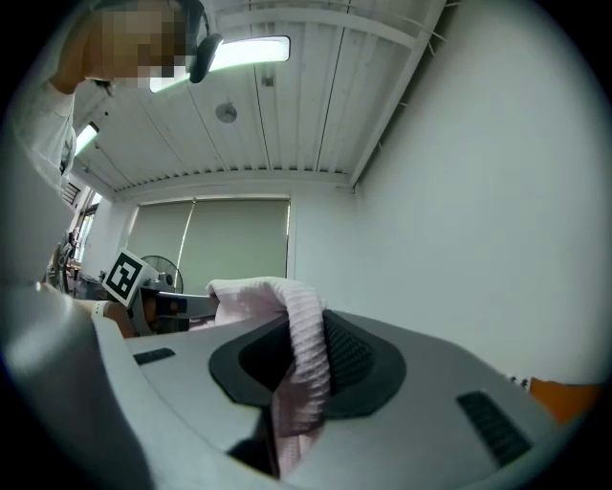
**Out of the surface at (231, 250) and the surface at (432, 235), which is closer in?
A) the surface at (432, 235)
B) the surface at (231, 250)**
A

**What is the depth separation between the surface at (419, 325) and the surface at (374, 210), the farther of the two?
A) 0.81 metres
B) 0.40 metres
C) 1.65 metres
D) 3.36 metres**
A

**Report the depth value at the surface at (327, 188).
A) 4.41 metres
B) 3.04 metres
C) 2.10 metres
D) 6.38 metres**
C

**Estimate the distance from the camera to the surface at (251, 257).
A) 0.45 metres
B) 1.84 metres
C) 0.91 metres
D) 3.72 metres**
B

